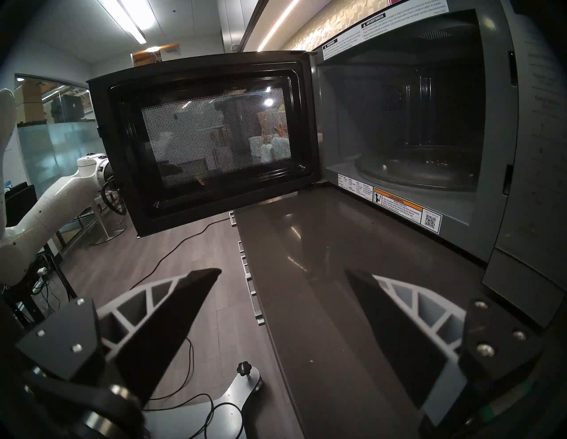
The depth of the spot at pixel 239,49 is 46.4 in.
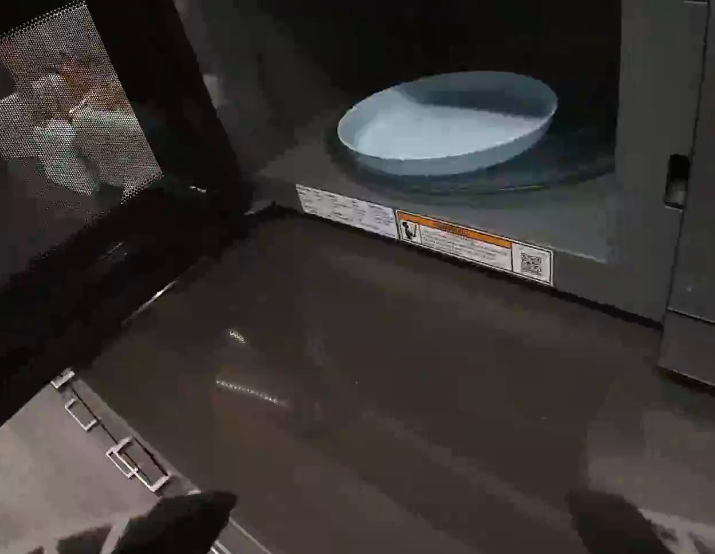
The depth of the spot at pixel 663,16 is 9.2 in.
